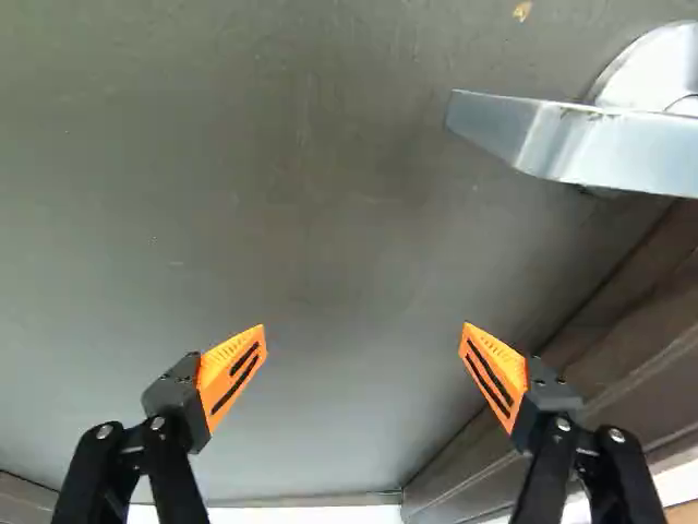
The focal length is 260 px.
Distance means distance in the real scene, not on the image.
Please determine how far apart pixel (207, 364) and pixel (654, 359) are. Tell me briefly. The distance of pixel (207, 364) from pixel (654, 359) is about 29.7 cm.
I wonder if pixel (617, 397) is further away from the camera than pixel (518, 409). Reply YES or NO. YES
Depth check: which is nearer the camera, pixel (654, 359) or pixel (605, 474)? Use a full sentence. Of pixel (654, 359) and pixel (605, 474), nearest the camera position is pixel (605, 474).
